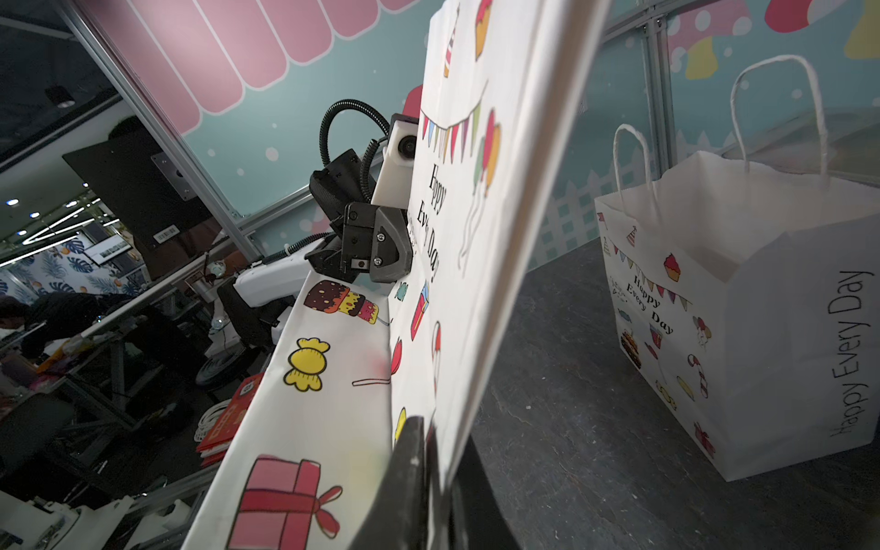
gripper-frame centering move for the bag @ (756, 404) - right 30.6 centimeters / down 15.2 centimeters
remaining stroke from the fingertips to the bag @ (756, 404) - 14.7 centimeters
